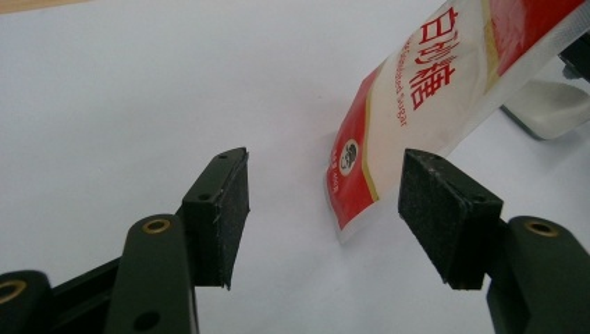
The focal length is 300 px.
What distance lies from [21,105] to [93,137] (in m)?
0.050

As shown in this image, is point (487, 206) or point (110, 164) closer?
point (487, 206)

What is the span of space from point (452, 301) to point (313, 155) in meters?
0.135

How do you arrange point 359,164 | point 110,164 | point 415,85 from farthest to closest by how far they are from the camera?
point 110,164 → point 359,164 → point 415,85

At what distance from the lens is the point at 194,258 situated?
0.076 m

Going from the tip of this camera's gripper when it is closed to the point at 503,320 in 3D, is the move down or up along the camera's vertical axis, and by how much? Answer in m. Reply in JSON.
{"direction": "down", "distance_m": 0.031}

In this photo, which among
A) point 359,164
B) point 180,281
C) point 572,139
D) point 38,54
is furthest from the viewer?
point 572,139

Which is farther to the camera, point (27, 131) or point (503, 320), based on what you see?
point (27, 131)

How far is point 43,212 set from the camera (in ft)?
0.544

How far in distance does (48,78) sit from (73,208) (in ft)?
0.324

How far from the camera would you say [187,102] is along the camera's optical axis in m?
0.220

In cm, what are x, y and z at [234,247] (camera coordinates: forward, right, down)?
(8.9, -1.8, 2.4)

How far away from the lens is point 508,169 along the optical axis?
269 millimetres

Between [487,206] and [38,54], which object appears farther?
[38,54]

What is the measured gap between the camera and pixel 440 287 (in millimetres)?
200

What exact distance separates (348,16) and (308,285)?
27.5 cm

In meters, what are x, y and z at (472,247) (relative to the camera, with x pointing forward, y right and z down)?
(0.075, 0.044, 0.020)

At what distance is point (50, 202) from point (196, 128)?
94 mm

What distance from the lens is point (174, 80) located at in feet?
0.744

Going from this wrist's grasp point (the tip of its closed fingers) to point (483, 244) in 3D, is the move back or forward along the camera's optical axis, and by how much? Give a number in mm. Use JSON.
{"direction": "back", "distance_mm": 37}

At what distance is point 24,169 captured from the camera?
0.174 meters

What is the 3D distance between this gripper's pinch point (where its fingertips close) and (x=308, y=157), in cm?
11.1

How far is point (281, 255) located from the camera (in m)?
0.184

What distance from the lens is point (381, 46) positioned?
309 mm

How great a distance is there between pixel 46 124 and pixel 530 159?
39.0 centimetres

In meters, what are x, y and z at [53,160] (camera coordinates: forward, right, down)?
(0.180, -0.145, -0.004)

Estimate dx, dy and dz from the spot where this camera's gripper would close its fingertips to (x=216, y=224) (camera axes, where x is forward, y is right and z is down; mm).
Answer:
(-38, -29, 12)
